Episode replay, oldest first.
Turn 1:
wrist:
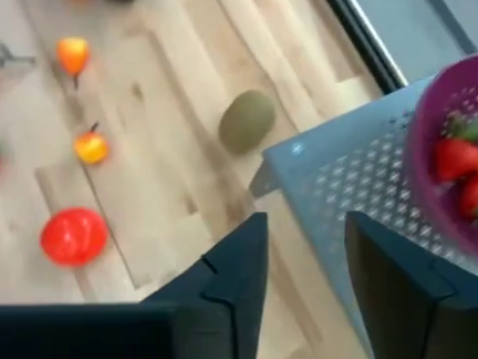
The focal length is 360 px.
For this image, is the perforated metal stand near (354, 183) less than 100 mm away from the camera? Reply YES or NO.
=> NO
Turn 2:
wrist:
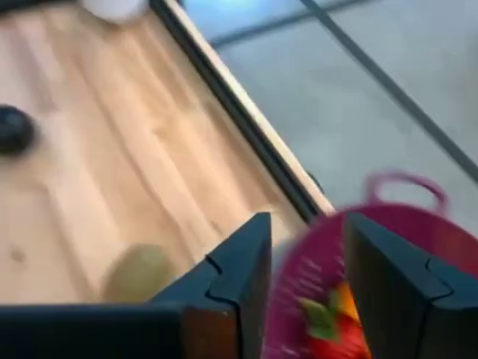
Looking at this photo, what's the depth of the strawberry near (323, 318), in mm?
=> 206
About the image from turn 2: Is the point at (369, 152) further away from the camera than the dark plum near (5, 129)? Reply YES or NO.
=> YES
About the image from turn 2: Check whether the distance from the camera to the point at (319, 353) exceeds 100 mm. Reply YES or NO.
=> YES
